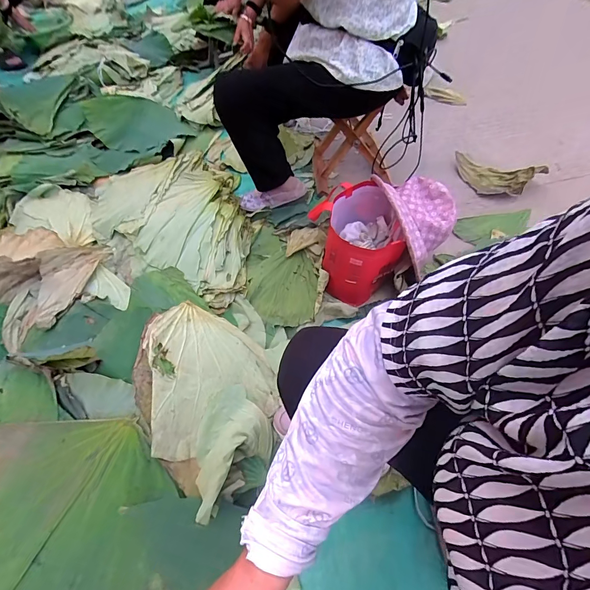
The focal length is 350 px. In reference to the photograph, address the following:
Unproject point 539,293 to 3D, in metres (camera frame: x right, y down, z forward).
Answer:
(0.120, -0.001, 0.171)

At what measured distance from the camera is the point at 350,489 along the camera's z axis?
28.7 centimetres

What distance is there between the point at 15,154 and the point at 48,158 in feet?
0.44

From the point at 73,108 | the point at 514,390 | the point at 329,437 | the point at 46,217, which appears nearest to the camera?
the point at 514,390

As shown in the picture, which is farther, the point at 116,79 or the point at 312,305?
the point at 116,79

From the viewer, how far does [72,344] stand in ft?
2.55

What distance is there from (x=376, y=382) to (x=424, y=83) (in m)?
1.69

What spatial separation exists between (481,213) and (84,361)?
117.6cm

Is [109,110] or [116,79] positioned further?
[116,79]

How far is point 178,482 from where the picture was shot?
0.61 metres

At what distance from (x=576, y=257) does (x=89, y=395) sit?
2.232ft

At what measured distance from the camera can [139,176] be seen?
1.21m

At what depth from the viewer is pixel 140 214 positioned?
1.06m

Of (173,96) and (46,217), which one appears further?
(173,96)

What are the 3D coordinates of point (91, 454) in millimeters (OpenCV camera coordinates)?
(-344, 269, 586)

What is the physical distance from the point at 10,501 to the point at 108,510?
148mm

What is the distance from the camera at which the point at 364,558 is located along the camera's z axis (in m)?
0.60

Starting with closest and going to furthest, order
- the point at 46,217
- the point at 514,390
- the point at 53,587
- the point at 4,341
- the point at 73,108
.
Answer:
1. the point at 514,390
2. the point at 53,587
3. the point at 4,341
4. the point at 46,217
5. the point at 73,108

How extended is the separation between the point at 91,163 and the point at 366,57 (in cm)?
104.3

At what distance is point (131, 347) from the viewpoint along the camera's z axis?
0.65 meters

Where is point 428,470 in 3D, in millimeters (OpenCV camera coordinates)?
(140, 183, 363)

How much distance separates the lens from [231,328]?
0.80 metres

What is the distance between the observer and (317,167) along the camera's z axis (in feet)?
4.16
